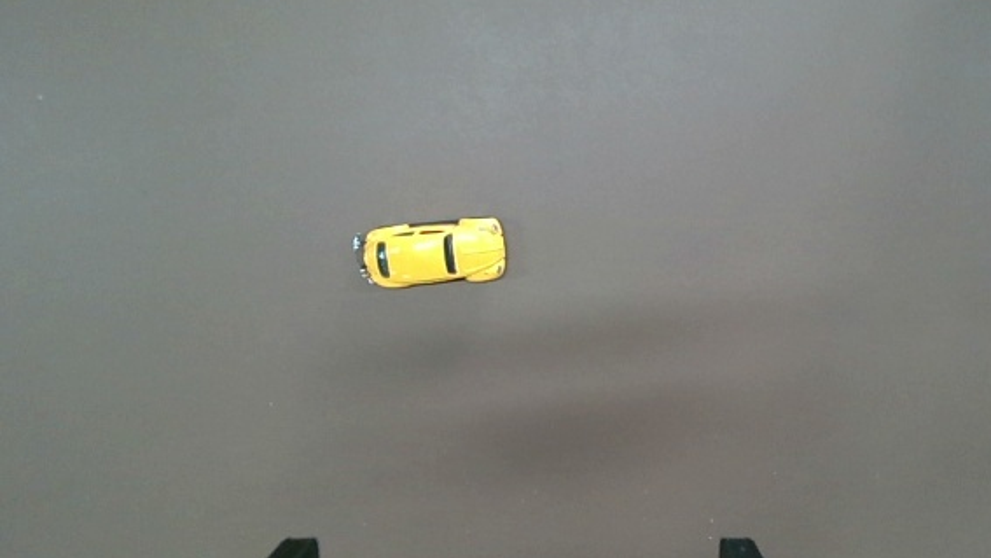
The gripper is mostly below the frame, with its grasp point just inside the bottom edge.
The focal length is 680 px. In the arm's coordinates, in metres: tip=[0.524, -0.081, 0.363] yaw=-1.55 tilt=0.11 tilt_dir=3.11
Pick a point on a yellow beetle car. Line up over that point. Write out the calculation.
Yellow beetle car: pixel (432, 252)
Going straight down, the gripper lands at: (554, 280)
Error right in the image ≈ -0.087 m
Error up in the image ≈ 0.028 m
Image right, in the arm's axes = (cos(yaw), sin(yaw)) = (cos(-1.55), sin(-1.55)) = (0.021, -1.000)
Image up, in the arm's axes = (-sin(yaw), cos(yaw)) = (1.000, 0.021)
Move = error right * image right + error up * image up = -0.087 * (0.021, -1.000) + 0.028 * (1.000, 0.021) = (0.026, 0.088) m
New position = tip + move = (0.524, -0.081) + (0.026, 0.088) = (0.550, 0.007) m
Distance to move = sqrt(0.026^2 + 0.088^2) = 0.092 m
Lined up already (within 0.02 m)? 0.092 >= 0.02, so no
